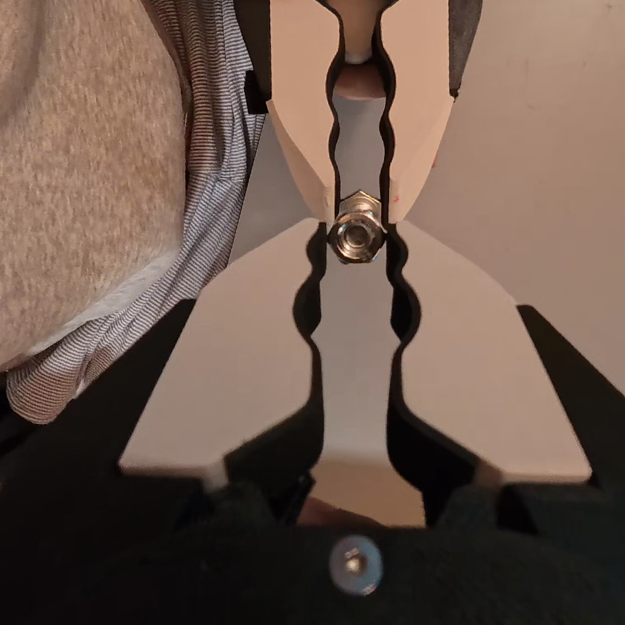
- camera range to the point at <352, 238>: 5.6 in.
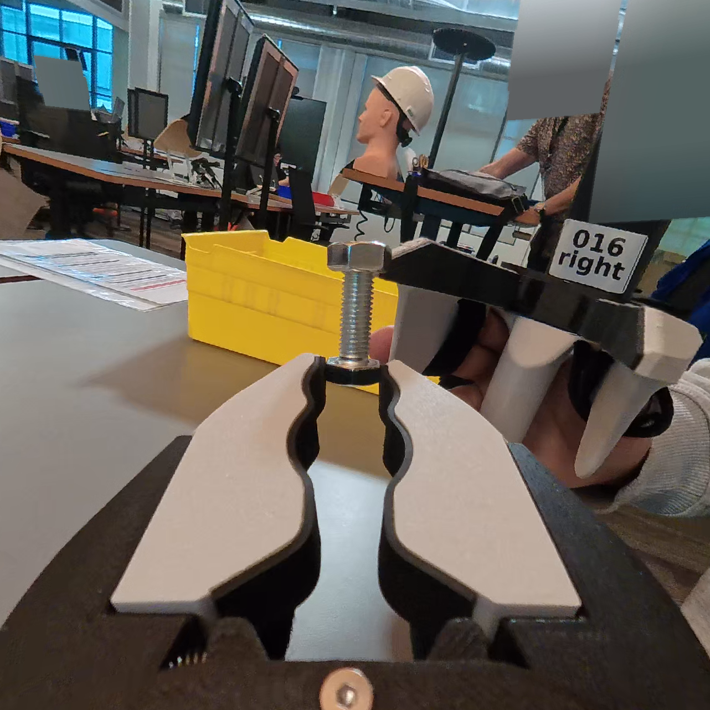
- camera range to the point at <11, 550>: 7.5 in.
